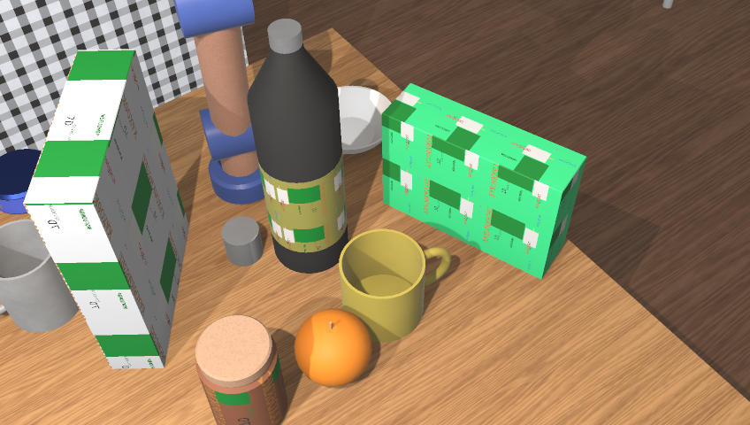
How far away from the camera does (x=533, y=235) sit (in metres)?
0.88

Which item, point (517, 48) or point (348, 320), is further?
point (517, 48)

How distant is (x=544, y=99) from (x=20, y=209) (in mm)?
1684

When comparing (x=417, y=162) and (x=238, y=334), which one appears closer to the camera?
(x=238, y=334)

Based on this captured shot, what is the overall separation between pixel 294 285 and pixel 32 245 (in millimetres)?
291

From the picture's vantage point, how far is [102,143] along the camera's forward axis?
696 mm

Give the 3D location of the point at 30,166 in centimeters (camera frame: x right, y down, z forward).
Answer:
(-42.4, -5.6, 100.4)

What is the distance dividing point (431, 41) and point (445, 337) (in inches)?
70.71

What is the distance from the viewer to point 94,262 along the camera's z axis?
2.352 ft

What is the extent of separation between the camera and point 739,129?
227.1cm

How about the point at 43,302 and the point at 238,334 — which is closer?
the point at 238,334

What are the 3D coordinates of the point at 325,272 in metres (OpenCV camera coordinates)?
(-0.057, 0.069, 0.938)

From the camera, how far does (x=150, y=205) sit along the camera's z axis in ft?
2.69

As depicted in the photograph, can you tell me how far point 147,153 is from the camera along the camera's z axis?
812mm

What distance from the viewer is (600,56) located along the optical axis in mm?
2483

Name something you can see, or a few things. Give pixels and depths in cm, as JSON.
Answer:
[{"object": "jar", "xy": [241, 372], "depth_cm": 72.0}, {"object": "box", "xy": [112, 208], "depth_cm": 70.5}]

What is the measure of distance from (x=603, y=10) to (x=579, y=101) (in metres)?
0.45

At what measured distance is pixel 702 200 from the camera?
210.9cm
